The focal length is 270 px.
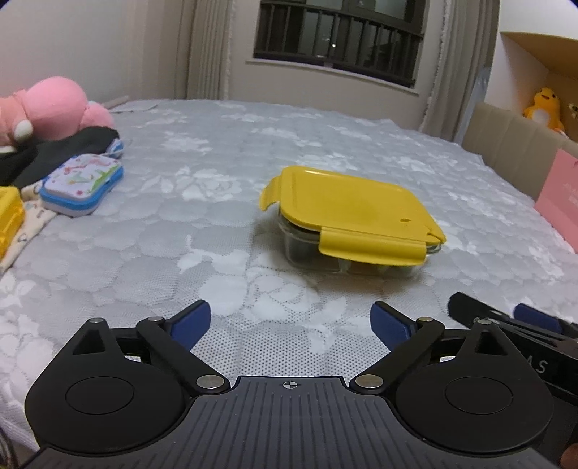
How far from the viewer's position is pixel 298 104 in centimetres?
198.7

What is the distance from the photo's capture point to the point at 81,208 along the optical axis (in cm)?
30.8

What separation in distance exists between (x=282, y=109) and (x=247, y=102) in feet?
0.654

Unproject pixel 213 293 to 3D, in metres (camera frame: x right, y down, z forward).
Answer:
(-0.072, 0.053, 0.248)

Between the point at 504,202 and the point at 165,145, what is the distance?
974 mm

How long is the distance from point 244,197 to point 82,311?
0.922ft

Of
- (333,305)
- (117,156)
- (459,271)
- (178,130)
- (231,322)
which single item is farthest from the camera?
(178,130)

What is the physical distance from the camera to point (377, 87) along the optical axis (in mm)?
1889

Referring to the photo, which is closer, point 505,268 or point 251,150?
point 505,268

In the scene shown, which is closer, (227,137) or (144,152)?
(144,152)

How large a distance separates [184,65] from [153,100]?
0.843 meters

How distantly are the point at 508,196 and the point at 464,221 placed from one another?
466 mm

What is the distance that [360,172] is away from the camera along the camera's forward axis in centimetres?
58.1

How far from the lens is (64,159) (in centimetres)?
36.3

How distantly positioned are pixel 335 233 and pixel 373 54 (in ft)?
7.545

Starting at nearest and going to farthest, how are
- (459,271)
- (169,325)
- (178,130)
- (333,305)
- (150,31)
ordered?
(169,325) < (333,305) < (459,271) < (178,130) < (150,31)

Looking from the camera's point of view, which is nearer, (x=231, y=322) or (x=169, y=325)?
(x=169, y=325)

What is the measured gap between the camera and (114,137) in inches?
19.79

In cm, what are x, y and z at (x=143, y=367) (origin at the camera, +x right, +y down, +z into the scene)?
(-4.0, 3.5, 6.0)

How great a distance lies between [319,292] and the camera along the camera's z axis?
26.8cm

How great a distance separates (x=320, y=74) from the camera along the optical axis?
185.9 cm

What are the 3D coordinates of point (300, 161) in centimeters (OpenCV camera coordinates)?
(2.6, -17.0, 58.0)

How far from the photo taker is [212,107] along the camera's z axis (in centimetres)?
103.9
